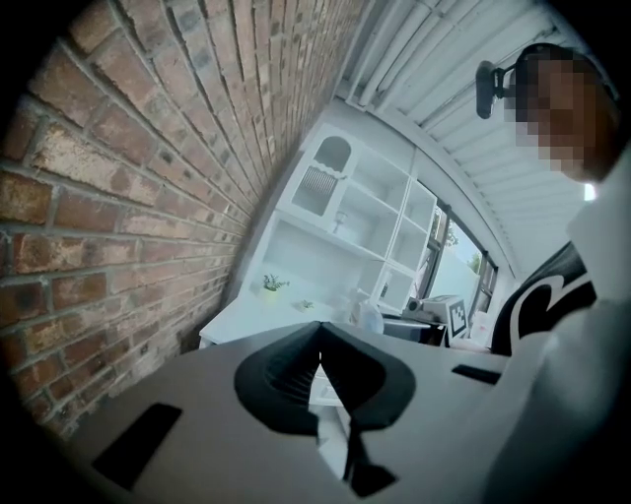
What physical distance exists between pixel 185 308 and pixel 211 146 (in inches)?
21.71

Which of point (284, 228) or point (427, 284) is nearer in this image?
point (284, 228)

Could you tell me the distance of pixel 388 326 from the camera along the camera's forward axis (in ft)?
0.542

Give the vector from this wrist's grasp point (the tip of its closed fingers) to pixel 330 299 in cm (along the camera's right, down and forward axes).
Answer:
(8.9, 29.8, 95.5)

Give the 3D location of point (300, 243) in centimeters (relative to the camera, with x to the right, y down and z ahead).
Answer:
(-12.0, -6.0, 102.1)

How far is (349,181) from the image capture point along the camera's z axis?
79.8 centimetres

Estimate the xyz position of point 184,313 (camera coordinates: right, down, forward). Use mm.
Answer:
(-503, 233, 430)

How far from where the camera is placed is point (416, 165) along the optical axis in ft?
4.288

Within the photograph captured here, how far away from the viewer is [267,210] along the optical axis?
1.007 meters

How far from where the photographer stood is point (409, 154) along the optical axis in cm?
130.0

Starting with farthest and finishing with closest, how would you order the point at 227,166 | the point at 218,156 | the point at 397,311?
the point at 397,311
the point at 227,166
the point at 218,156

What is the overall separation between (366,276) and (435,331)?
839mm

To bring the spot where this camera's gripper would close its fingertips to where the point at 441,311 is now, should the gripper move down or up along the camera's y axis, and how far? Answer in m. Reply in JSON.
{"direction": "down", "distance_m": 0.036}

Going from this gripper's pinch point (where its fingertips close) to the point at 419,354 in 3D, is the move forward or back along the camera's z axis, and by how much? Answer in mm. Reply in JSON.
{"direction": "back", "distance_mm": 58}

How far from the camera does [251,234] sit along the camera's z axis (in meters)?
0.963

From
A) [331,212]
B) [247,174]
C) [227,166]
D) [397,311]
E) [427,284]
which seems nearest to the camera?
[227,166]

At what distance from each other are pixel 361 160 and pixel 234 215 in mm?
920

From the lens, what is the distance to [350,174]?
0.794 m

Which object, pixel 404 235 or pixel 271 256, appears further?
pixel 404 235

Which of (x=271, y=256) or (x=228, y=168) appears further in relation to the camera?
(x=271, y=256)

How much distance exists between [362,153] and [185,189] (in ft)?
3.356

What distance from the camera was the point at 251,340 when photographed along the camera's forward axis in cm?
7.1

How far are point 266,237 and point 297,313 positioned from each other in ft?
1.641

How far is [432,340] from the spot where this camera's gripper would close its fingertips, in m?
0.179

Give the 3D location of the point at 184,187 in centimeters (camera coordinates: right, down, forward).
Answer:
(-30.2, -14.8, 25.6)

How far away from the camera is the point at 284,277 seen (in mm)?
1002

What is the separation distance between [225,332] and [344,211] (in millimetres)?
984
